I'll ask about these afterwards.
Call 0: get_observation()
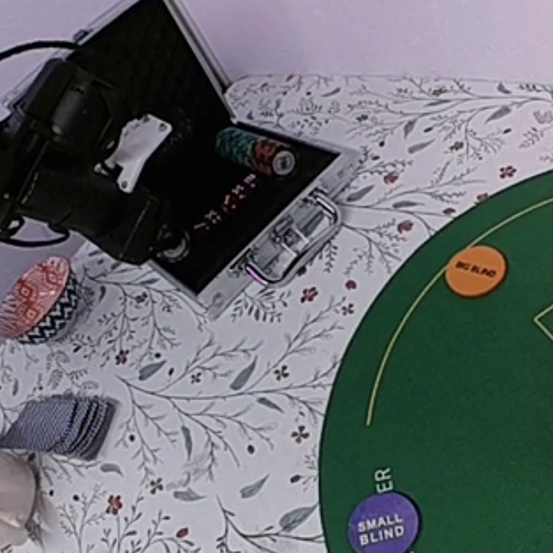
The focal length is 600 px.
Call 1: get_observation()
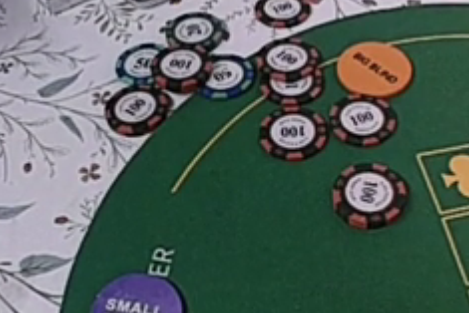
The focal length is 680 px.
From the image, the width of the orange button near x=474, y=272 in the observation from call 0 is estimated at 51mm.
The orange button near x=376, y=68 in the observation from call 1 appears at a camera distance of 419mm.
